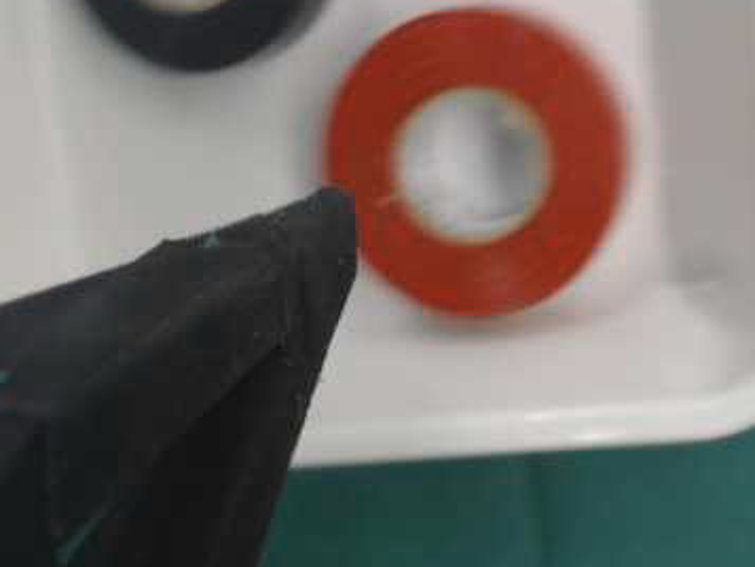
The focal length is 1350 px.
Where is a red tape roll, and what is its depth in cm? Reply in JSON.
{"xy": [510, 53], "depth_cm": 31.0}
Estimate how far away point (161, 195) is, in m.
0.351
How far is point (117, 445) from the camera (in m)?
0.103
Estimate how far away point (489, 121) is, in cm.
33.3
